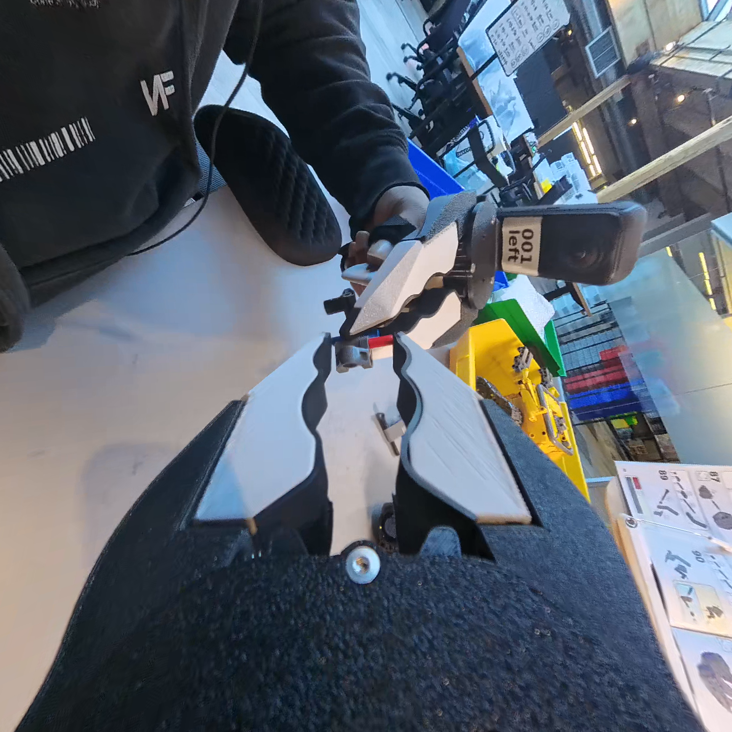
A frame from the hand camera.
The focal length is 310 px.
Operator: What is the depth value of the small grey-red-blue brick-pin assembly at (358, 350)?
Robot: about 5.6 in
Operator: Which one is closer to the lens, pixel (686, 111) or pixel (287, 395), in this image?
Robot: pixel (287, 395)
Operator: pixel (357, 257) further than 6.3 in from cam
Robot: yes
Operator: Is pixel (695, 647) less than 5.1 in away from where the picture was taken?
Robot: no
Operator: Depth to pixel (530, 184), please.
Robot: about 163.8 in
